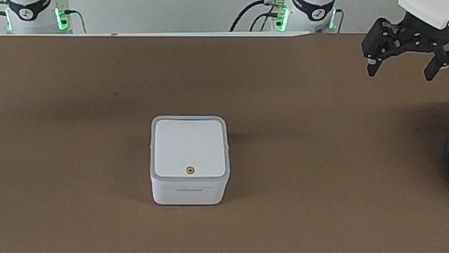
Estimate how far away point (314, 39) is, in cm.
123.9
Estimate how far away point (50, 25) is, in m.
1.35
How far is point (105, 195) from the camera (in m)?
0.96
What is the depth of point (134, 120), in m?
1.07
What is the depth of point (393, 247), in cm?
90.8
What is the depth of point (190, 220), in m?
0.93
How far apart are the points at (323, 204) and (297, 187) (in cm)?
6.3
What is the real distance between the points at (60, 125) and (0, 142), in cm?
13.4
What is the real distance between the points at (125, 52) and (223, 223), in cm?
52.3
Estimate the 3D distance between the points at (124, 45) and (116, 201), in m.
0.45
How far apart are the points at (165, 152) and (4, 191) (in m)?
0.35
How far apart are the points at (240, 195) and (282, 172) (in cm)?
11.2
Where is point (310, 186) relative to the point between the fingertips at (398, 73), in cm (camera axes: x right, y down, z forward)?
-7.3, 21.4, 23.8
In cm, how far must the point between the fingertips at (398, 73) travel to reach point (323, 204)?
33.1
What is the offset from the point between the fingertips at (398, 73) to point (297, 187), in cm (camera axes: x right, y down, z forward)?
-10.3, 21.5, 23.5
